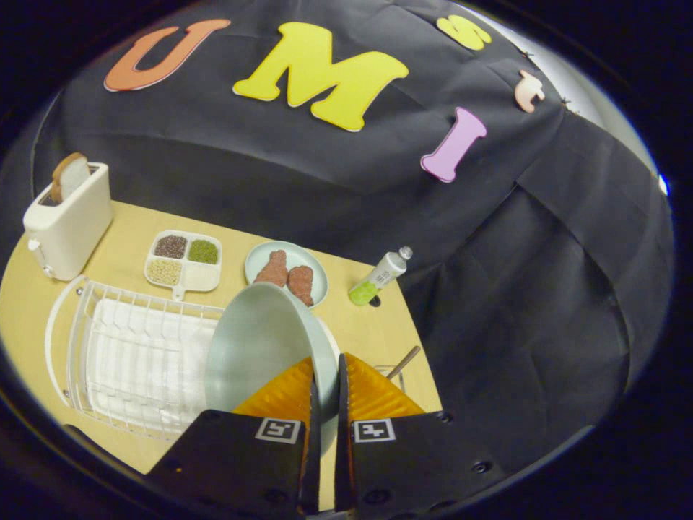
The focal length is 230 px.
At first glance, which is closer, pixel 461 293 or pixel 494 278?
pixel 494 278

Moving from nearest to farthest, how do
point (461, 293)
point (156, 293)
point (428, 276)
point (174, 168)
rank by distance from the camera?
point (156, 293) < point (174, 168) < point (461, 293) < point (428, 276)

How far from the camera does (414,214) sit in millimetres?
812

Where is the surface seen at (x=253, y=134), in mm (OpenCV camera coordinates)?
(-225, -363, 467)

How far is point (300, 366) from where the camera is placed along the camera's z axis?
123mm

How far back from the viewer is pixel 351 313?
0.584 meters

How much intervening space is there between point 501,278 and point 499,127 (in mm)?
683

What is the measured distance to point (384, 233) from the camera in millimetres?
853

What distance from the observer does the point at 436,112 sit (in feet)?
1.681

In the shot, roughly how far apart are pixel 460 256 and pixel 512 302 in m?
0.355

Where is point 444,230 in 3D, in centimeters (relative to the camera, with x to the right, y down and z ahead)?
(40.9, -14.1, 90.5)

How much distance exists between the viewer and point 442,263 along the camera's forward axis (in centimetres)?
106.4

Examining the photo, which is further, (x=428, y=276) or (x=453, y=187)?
(x=428, y=276)

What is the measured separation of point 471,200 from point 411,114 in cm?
47.4

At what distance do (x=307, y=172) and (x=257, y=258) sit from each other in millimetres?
304

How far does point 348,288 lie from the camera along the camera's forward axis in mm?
647

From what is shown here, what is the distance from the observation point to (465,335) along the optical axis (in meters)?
0.872

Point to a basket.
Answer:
(388, 373)
